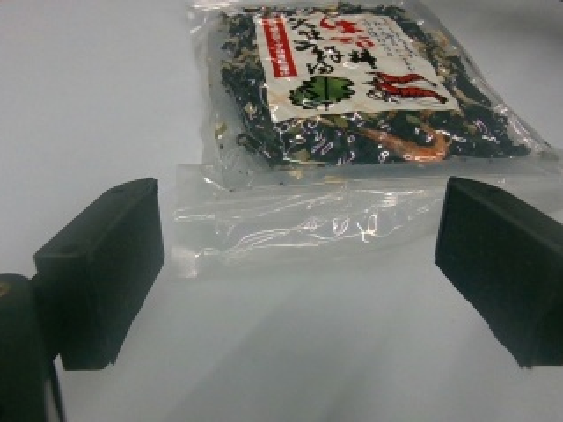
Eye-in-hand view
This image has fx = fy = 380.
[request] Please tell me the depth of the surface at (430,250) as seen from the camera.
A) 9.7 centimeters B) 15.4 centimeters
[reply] B) 15.4 centimeters
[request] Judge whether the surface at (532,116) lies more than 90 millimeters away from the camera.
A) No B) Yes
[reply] B) Yes
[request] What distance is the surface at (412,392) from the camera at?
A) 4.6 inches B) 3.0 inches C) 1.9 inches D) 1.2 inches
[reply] A) 4.6 inches
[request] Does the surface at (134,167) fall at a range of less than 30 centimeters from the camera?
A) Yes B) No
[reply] A) Yes
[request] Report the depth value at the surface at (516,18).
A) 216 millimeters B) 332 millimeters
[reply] B) 332 millimeters
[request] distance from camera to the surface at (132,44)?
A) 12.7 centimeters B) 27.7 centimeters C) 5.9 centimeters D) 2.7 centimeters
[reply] B) 27.7 centimeters
